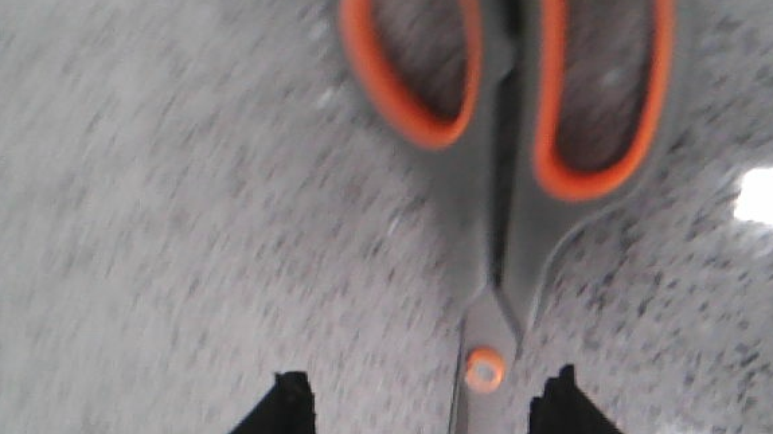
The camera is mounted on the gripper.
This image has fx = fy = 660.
Q1. Looking down the gripper's axis, how far ahead of the tips is the scissors at [512, 144] (centimetres)? Answer in JSON.
A1. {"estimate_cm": 5.0}

